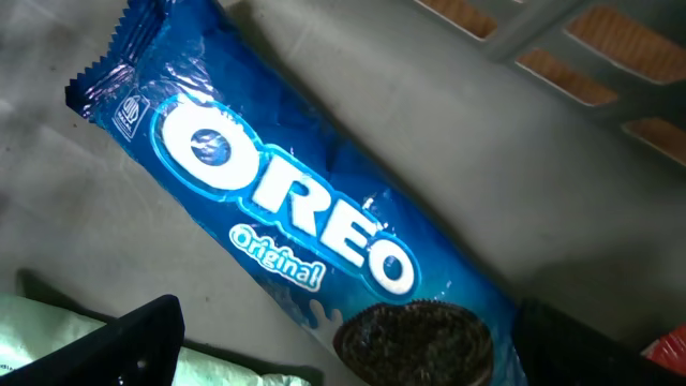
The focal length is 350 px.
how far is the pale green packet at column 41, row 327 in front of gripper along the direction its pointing 0.018 meters.
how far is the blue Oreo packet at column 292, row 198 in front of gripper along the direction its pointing 0.020 meters.
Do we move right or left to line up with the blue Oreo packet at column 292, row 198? Left.
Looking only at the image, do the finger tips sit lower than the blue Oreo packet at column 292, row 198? Yes.
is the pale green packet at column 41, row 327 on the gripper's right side No.
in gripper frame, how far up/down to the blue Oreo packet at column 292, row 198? 0.026 meters up.
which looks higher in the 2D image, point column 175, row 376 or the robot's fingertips The robot's fingertips.
